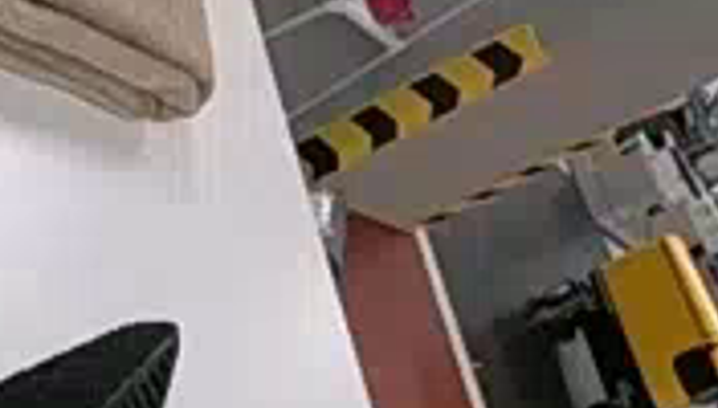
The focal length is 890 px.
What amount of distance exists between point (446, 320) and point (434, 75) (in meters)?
1.20

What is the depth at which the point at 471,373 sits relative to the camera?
3.24 meters

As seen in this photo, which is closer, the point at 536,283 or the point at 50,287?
the point at 50,287

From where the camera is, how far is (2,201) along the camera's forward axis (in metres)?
0.43

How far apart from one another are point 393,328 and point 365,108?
78.8 centimetres

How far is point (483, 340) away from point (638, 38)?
1.57 meters

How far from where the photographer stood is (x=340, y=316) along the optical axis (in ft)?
2.12

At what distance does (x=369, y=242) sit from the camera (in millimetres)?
2987

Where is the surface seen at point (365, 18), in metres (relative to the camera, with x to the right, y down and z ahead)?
(0.017, -0.450, 2.145)

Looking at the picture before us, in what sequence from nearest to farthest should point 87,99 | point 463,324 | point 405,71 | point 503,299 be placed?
point 87,99, point 405,71, point 463,324, point 503,299

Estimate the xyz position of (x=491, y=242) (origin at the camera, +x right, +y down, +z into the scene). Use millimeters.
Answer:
(623, 179, 4134)

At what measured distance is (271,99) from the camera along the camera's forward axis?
70.2 centimetres

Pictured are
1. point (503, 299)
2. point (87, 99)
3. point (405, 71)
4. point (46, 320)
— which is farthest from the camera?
point (503, 299)

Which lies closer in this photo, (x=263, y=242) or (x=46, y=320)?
(x=46, y=320)

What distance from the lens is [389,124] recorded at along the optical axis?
2404 mm

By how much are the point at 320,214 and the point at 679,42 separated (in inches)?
44.11

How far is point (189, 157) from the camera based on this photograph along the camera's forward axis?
1.881ft

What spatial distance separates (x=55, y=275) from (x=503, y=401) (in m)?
3.12

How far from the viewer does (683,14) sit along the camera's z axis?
7.433 ft

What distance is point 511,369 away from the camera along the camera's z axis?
12.000 ft

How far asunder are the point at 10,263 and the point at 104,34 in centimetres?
12.2

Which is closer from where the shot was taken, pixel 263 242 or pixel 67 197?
pixel 67 197

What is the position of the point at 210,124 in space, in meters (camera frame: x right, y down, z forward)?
(-0.096, -0.054, 0.611)
